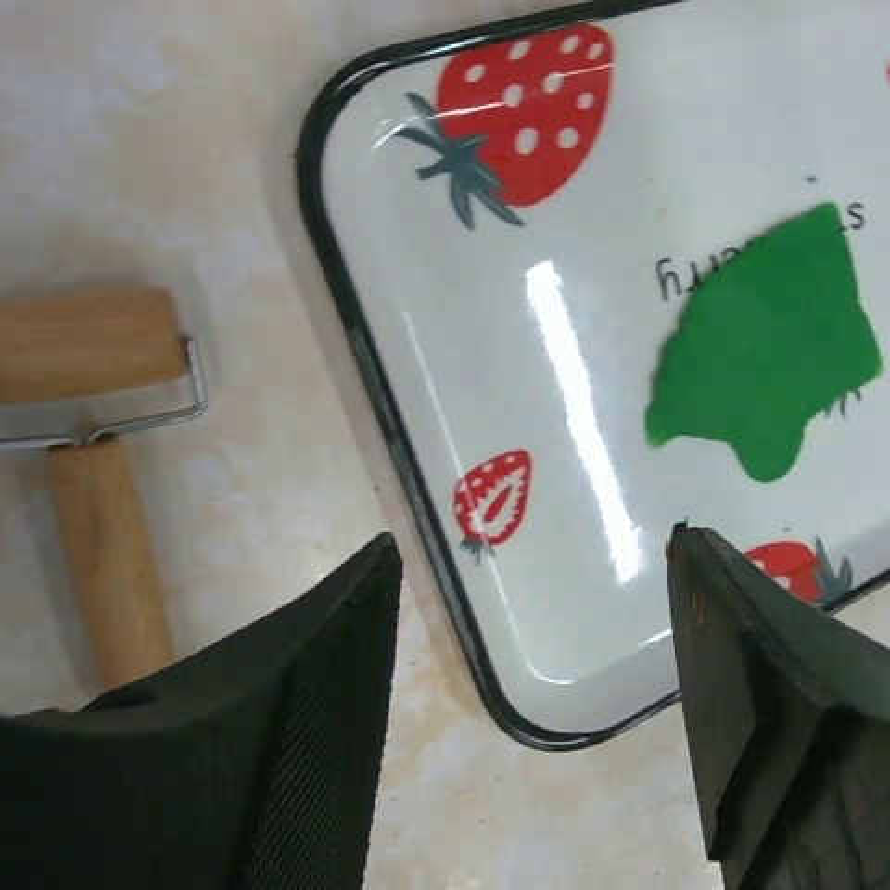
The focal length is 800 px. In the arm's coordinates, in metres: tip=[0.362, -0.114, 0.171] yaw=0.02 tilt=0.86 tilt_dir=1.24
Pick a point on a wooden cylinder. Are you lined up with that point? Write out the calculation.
Wooden cylinder: pixel (99, 510)
Spot straight below the gripper: (397, 470)
Error right in the image ≈ -0.092 m
Error up in the image ≈ -0.007 m
Image right, in the arm's axes = (cos(yaw), sin(yaw)) = (cos(0.02), sin(0.02)) = (1.000, 0.020)
Image up, in the arm's axes = (-sin(yaw), cos(yaw)) = (-0.020, 1.000)
Move = error right * image right + error up * image up = -0.092 * (1.000, 0.020) + (-0.007) * (-0.020, 1.000) = (-0.092, -0.009) m
New position = tip + move = (0.362, -0.114) + (-0.092, -0.009) = (0.270, -0.123) m
Distance to move = sqrt((-0.092)^2 + (-0.009)^2) = 0.092 m
Lined up (within 0.02 m)? 0.092 >= 0.02, so no
